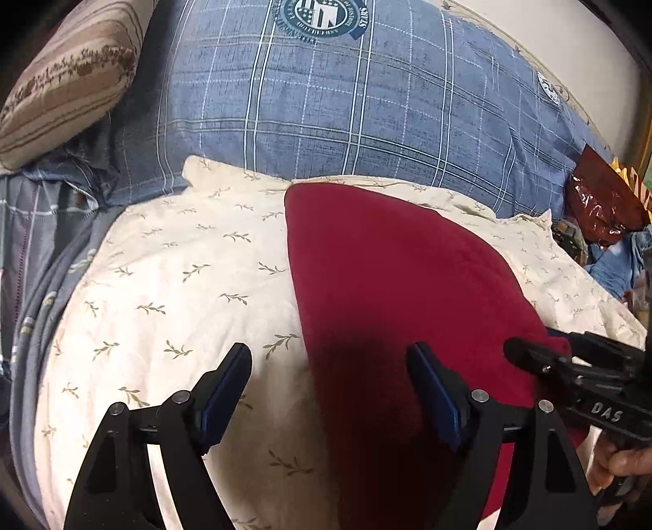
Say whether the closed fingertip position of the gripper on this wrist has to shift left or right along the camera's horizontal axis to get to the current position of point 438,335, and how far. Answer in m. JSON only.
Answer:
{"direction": "right", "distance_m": 0.066}

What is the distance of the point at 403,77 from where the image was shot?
0.973 ft

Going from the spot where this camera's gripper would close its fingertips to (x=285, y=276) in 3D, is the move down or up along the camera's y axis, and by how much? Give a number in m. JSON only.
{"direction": "up", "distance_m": 0.036}

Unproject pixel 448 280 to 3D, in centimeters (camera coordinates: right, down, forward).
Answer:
(8.6, 0.2, 16.7)

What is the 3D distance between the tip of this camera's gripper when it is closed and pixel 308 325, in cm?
1.4

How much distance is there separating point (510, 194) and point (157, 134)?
65.0 centimetres

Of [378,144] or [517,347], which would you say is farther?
[378,144]

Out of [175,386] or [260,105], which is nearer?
[175,386]

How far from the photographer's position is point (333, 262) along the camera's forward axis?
0.158 m

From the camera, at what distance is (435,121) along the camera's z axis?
33.5cm

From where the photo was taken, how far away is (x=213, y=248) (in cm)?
21.3

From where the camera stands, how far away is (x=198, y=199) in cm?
28.1

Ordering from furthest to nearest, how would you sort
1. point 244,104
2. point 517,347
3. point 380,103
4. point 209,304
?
point 380,103
point 244,104
point 209,304
point 517,347

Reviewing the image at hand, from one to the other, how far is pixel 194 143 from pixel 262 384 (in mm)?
336

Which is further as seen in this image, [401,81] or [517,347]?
[401,81]

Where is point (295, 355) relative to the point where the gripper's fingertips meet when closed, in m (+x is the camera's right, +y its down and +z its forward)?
(-0.021, 0.015, 0.022)

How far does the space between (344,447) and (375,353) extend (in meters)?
0.051

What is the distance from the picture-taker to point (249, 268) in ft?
0.671

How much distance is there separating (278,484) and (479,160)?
1.705 feet

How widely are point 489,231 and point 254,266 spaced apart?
372mm

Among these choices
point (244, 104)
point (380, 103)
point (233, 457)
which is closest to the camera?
point (233, 457)

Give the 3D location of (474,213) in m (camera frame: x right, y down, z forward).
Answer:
(0.272, -0.120, 0.405)

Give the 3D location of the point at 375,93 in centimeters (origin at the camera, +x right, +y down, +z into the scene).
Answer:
(7.2, -28.4, 30.8)

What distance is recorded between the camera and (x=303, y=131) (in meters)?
0.316

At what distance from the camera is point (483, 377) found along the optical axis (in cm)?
12.3

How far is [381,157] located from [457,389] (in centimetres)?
35.8

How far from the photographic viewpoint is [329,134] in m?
0.324
